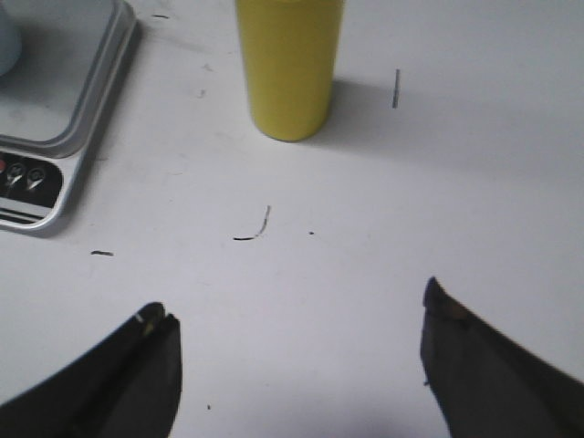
Looking through the wrist camera, the vertical separation between the gripper's forward line and the scale at pixel (x=76, y=40) is 69 millimeters up.
The in-plane displacement between the gripper axis and the cup at pixel (x=288, y=36) amounts to 5 millimeters left and 72 millimeters up.
Relative to my fingers, the scale at pixel (x=76, y=40) is on my left.
